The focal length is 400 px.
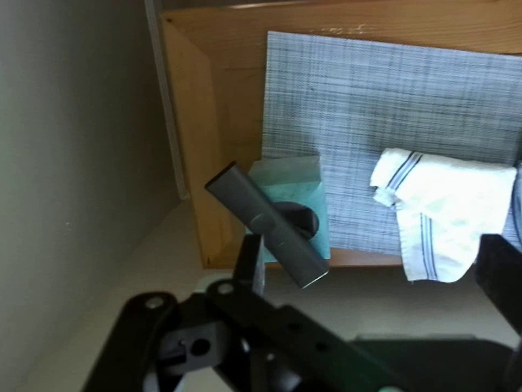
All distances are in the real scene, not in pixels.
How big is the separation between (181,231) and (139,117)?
31.3 centimetres

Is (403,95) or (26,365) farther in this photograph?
(26,365)

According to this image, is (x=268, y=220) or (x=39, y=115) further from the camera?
(x=39, y=115)

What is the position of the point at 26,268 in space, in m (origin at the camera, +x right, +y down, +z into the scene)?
(-0.380, 0.119, 0.689)

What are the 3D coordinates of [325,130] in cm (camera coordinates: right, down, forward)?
(10.0, -10.2, 60.7)

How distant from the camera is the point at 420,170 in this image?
0.569 meters

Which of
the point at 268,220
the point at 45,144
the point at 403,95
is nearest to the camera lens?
the point at 268,220

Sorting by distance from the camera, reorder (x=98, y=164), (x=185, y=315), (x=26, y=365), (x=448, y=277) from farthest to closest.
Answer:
(x=98, y=164) → (x=26, y=365) → (x=448, y=277) → (x=185, y=315)

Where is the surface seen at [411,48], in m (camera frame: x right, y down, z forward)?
(0.213, -0.208, 0.547)

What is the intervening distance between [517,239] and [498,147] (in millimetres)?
163

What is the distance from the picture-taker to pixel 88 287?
0.840 m

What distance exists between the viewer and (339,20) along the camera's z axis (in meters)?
0.549

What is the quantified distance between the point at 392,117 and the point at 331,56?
128mm

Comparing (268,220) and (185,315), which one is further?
(268,220)

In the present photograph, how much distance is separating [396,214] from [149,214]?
0.698m

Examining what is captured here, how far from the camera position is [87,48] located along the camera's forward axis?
860mm

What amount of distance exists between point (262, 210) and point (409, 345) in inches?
16.13

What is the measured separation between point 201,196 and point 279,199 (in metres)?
0.202

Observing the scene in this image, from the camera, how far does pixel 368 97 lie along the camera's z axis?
1.901 feet

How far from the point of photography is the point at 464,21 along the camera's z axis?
0.525 metres

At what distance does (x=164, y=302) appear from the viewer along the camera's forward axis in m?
0.110

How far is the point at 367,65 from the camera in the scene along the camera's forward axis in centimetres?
56.4

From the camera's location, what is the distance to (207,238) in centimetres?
70.3
